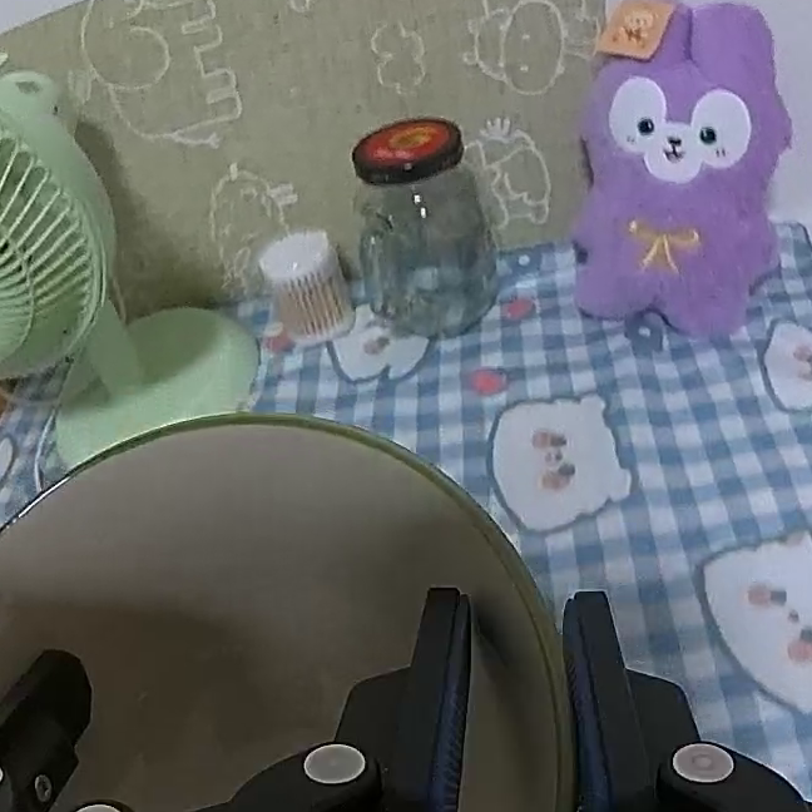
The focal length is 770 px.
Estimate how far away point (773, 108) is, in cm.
43.9
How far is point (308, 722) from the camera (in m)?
0.144
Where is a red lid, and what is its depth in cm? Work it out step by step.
Location: (401, 150)
Endpoints: (352, 164), (462, 136)
Size in pixels = √((462 - 352)² + (164 - 136)²) = 114 px
True size ≈ 7.0 cm
Depth = focal length × true size / size in pixels = 770 × 7.0 / 114 = 47.3 cm
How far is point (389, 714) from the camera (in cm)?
9.0
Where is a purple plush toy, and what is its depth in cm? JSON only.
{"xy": [687, 134], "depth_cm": 44.2}
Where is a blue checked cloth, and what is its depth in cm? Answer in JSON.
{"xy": [791, 530], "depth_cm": 39.3}
